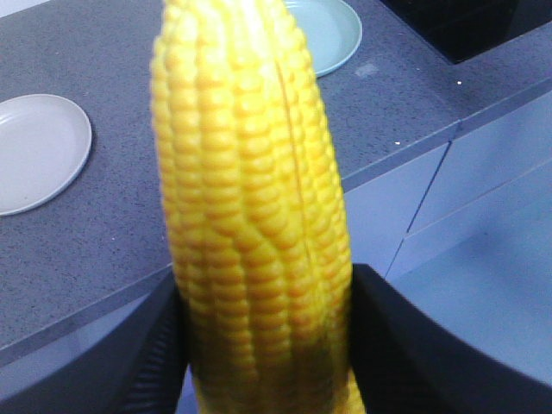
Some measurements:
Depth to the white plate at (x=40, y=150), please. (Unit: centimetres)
55.7 cm.
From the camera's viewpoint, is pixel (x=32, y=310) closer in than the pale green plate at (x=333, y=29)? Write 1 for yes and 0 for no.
1
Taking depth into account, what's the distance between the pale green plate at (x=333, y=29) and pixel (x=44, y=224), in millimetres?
487 mm.
